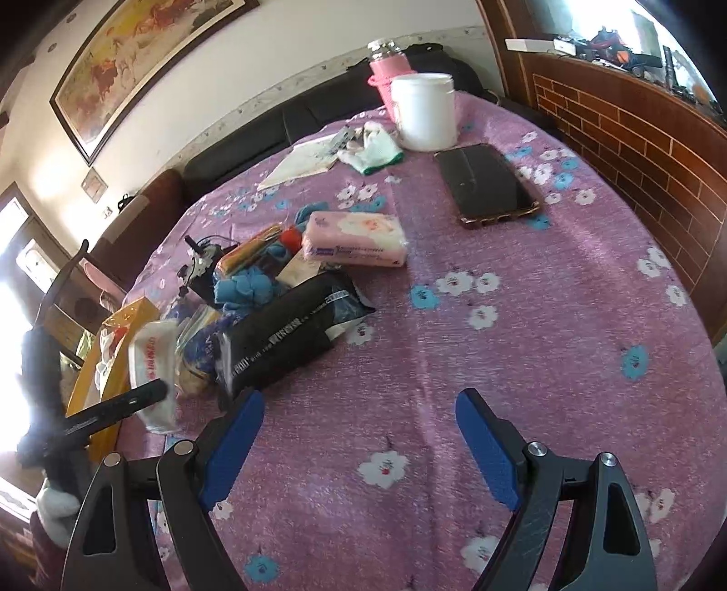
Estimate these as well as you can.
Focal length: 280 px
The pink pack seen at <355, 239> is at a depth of 8.3 inches.
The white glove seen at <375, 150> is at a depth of 13.1 inches.
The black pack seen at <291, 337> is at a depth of 7.7 inches.
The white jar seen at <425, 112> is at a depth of 10.9 inches.
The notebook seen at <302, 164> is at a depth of 19.2 inches.
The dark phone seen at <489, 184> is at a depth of 9.3 inches.
